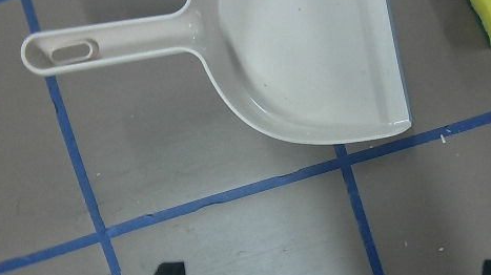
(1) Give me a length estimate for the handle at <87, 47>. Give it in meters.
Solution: Probably 0.134 m.
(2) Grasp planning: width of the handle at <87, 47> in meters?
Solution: Around 0.032 m across.
